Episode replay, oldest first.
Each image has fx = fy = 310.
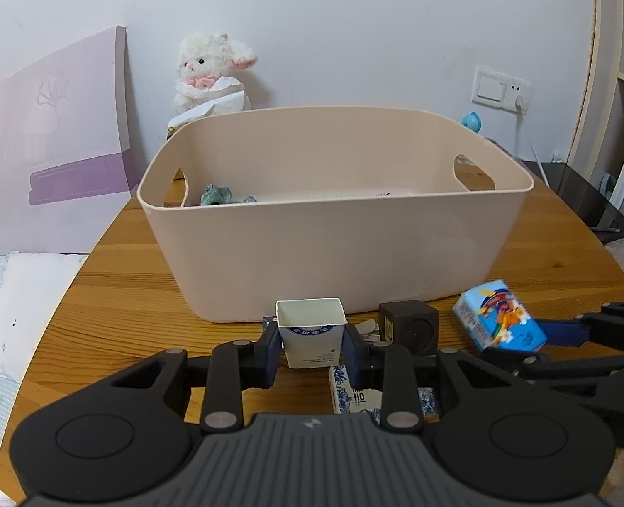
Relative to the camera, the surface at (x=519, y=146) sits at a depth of 0.651 m.
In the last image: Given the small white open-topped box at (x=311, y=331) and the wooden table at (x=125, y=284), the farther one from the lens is the wooden table.
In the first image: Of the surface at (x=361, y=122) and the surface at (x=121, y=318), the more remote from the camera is the surface at (x=361, y=122).
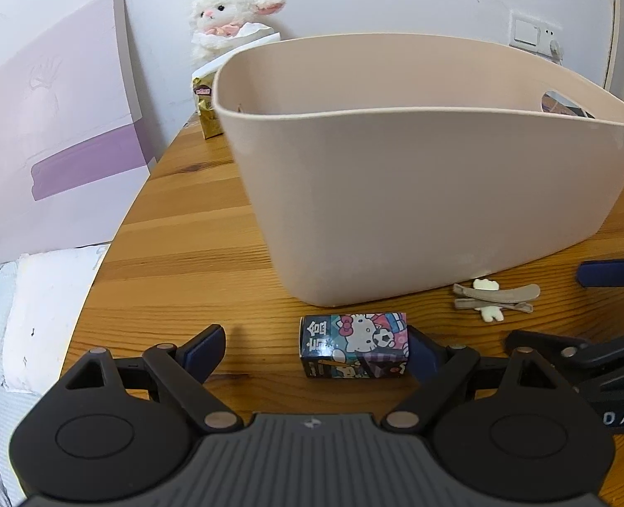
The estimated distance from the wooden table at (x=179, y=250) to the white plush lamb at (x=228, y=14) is 0.381 m.
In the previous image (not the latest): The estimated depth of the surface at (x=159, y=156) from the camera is 0.220 m.
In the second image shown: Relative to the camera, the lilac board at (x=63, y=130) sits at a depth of 0.448 m.
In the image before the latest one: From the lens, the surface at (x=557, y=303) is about 0.245 m away.
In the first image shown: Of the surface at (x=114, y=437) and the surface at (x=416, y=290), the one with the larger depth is the surface at (x=416, y=290).
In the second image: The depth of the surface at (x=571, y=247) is 0.182 m.
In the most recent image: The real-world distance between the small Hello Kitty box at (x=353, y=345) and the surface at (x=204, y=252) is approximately 0.138 m.
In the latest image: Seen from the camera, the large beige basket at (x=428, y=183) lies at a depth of 0.104 m.
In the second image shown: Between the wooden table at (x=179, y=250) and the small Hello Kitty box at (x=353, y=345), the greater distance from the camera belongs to the wooden table.
